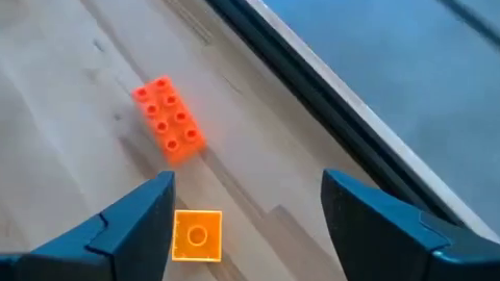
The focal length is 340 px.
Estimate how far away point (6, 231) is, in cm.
23.8
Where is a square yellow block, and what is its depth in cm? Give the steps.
Pixel: (198, 224)
Edges: (196, 261), (197, 210)
Size in the image = √((197 - 196)² + (261 - 210)²) = 51 px
Actual size ≈ 3.2 cm
Distance = focal length · actual size / size in the image = 340 · 3.2 / 51 = 21.3 cm
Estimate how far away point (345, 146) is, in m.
0.273
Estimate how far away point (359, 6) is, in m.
1.266
